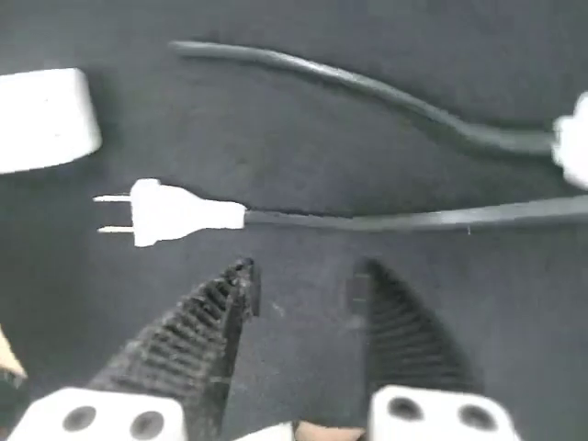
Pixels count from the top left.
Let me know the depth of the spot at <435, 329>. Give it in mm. Around 95 millimetres
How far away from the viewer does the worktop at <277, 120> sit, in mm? Around 151 millimetres
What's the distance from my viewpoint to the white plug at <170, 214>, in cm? Around 16.7 centimetres
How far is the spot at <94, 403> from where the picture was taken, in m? Around 0.076 metres
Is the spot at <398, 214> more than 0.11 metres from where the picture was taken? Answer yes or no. Yes
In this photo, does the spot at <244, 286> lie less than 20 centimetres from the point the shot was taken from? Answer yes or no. Yes
